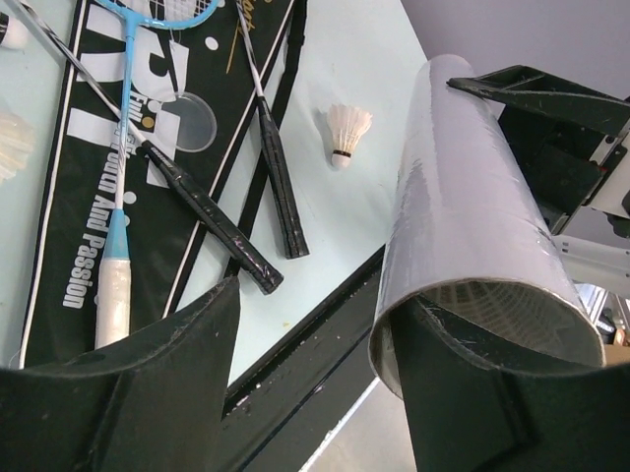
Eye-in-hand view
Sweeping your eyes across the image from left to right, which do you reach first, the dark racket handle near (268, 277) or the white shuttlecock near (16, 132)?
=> The white shuttlecock
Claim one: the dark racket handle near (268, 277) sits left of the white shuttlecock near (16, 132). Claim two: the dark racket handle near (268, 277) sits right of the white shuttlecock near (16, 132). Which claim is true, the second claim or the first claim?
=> The second claim
